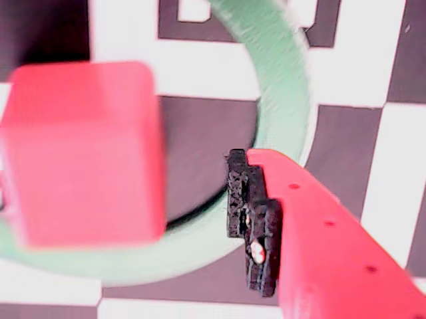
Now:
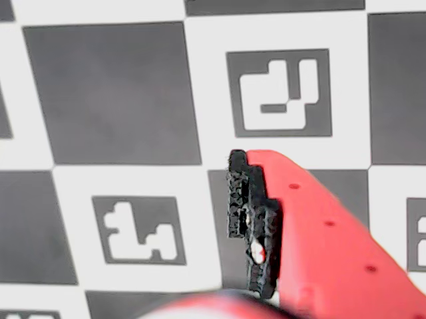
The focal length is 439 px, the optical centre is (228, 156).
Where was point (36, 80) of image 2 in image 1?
out of view
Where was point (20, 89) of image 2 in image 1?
out of view
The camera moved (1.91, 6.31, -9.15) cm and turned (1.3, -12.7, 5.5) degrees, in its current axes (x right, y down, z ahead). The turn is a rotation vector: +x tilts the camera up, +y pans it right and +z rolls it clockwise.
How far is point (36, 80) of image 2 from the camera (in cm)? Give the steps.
Same point in image 1: out of view, so can't triangulate
Depth ≈ 26.6 cm
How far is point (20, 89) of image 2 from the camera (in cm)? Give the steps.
Same point in image 1: out of view, so can't triangulate
Depth ≈ 27.0 cm
